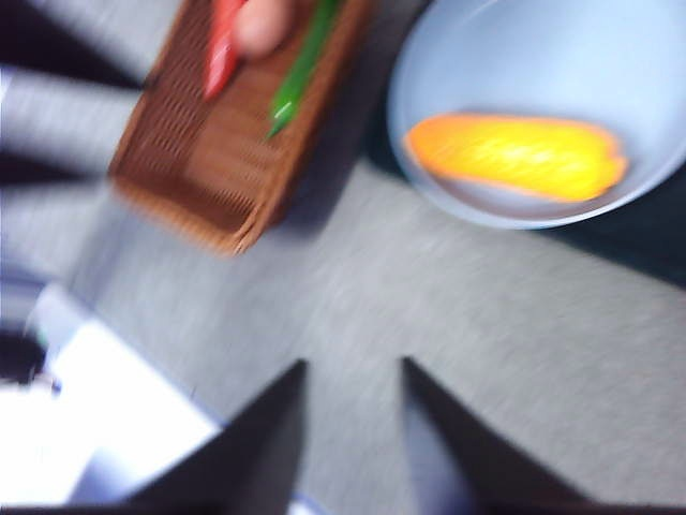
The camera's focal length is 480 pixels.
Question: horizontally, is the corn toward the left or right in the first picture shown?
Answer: right

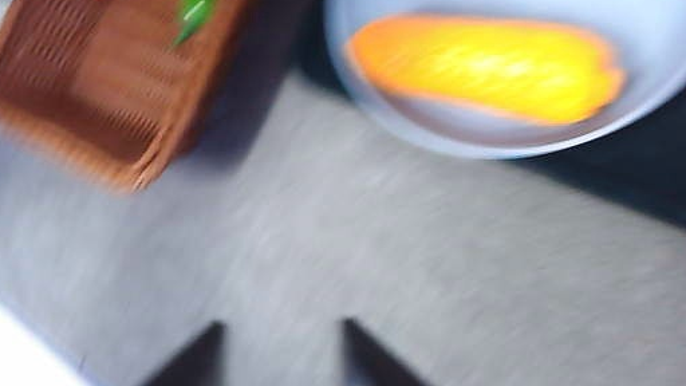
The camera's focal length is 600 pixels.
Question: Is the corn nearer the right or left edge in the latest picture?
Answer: right

